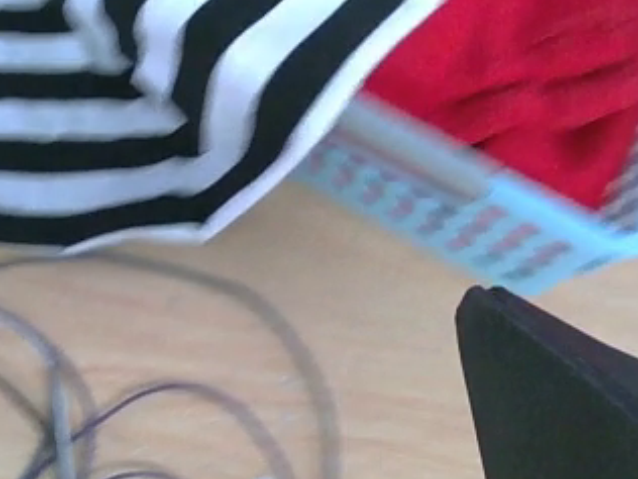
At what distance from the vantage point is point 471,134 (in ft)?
1.193

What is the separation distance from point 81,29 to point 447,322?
0.684 ft

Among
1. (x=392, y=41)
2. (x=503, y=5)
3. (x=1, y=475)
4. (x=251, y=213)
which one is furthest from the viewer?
(x=503, y=5)

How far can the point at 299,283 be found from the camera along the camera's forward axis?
35.4 centimetres

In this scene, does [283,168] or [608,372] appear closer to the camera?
[608,372]

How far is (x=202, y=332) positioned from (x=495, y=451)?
21.3cm

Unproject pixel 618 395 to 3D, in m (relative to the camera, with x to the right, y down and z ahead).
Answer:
(0.034, 0.018, 0.095)

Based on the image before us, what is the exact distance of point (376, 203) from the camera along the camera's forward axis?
355 millimetres

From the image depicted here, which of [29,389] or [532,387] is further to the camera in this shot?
[29,389]

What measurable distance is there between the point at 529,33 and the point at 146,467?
0.262m

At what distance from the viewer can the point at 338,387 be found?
13.33 inches

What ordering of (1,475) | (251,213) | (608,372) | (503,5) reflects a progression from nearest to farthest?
(608,372) → (1,475) → (251,213) → (503,5)

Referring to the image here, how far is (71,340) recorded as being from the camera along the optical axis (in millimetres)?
313

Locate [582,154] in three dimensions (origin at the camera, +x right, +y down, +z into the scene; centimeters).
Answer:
(11.2, -3.7, 35.2)

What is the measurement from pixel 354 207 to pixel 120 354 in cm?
12.6

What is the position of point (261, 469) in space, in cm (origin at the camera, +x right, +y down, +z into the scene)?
(-2.3, 9.1, 31.4)

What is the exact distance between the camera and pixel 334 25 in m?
0.318

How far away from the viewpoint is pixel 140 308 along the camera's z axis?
0.327 meters

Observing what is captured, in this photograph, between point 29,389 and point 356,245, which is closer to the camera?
point 29,389

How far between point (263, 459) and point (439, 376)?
88 millimetres

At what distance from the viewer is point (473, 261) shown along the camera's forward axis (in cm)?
36.5

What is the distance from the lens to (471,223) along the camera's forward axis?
333 mm

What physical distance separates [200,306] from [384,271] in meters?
0.088
